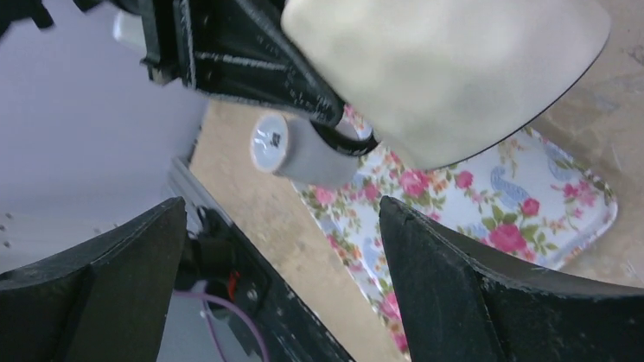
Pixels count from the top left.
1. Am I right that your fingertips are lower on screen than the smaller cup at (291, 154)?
yes
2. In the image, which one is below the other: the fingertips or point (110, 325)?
point (110, 325)
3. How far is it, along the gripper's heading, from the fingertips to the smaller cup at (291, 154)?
about 0.180 m
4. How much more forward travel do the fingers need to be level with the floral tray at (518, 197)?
about 0.094 m
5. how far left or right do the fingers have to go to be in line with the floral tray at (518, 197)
right: 0.184 m
